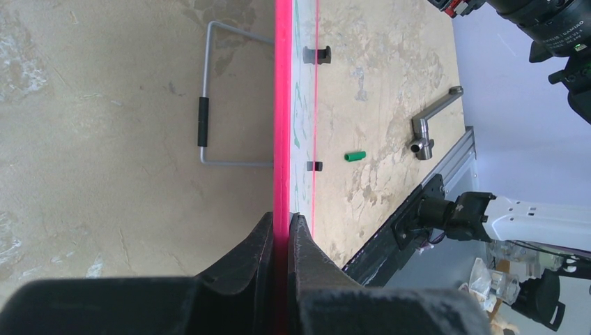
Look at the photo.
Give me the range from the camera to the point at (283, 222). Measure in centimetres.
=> 11.2 cm
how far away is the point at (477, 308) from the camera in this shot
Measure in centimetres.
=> 3.2 cm
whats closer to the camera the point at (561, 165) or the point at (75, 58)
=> The point at (75, 58)
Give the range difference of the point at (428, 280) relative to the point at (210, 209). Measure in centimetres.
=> 36.9 cm
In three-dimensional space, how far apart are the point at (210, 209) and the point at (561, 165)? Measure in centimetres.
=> 77.3 cm
